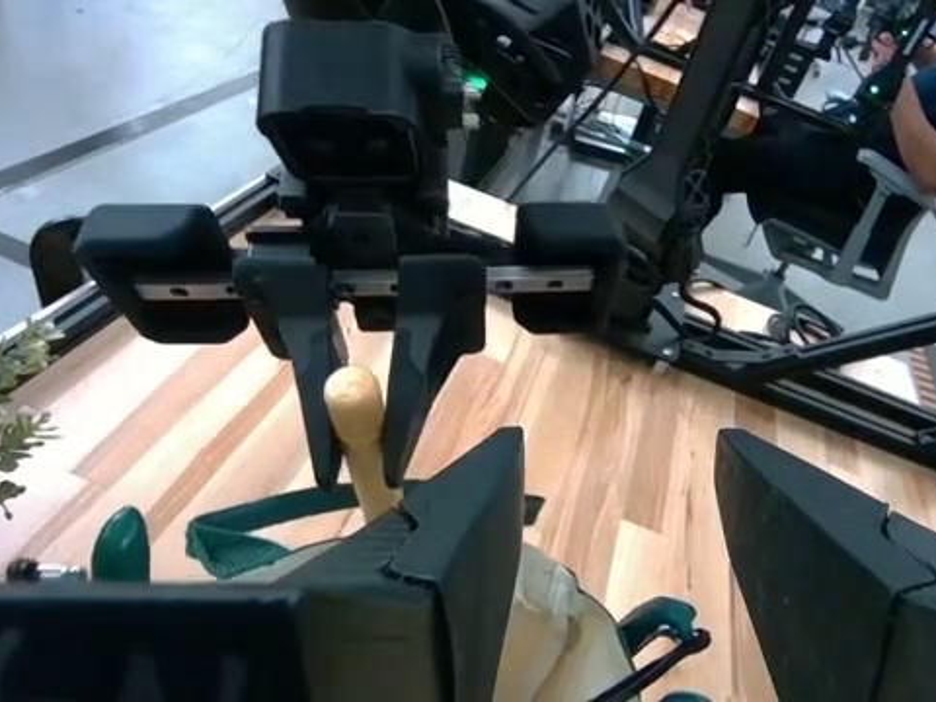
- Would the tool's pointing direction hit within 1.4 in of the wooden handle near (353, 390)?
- no
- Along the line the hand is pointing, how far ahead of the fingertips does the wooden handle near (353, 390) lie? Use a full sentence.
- Moving straight along its axis, the tool tip reaches the level of the wooden handle near (353, 390) after 0.080 m.
